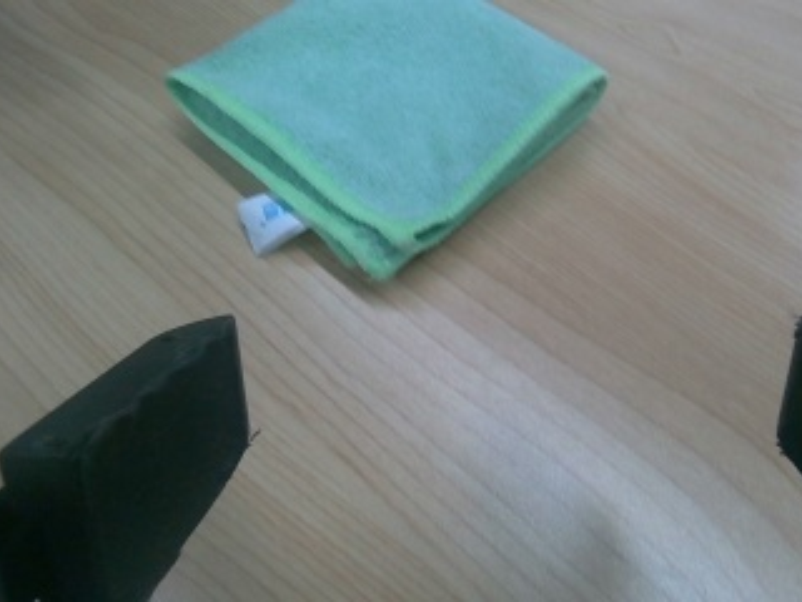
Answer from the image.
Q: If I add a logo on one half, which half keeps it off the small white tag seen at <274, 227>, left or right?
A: right
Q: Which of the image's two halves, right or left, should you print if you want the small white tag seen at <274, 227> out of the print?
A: right
